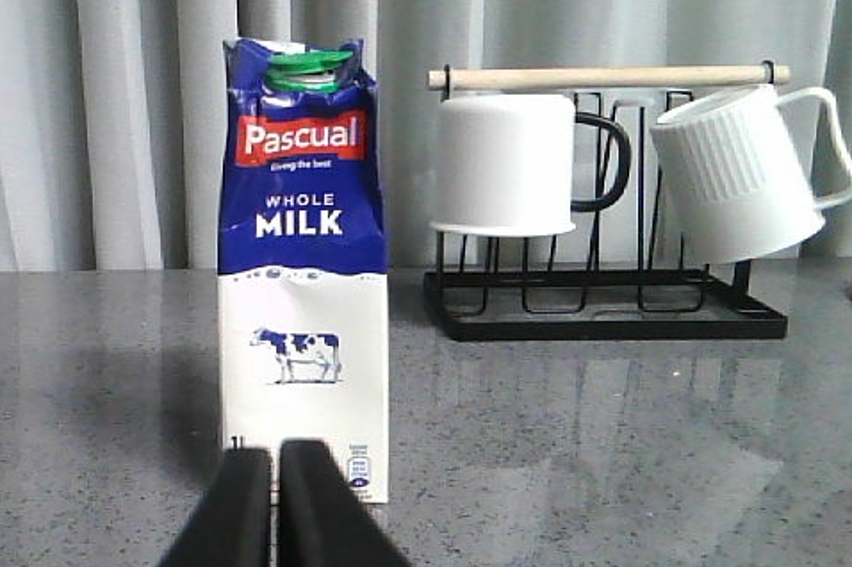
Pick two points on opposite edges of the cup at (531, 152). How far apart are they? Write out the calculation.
Real size ~ 8.8 cm
Opposite edges: (531, 95), (531, 236)
Size in pixels = 236 - 95 = 141 px
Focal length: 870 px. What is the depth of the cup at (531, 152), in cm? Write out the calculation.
Distance = focal length * real size / size in pixels = 870 * 8.8 / 141 = 54.3 cm
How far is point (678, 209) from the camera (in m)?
0.599
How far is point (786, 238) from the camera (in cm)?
55.9
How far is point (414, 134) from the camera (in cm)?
79.1
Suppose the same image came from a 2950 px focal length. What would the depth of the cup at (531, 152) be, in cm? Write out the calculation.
Distance = focal length * real size / size in pixels = 2950 * 8.8 / 141 = 184.1 cm
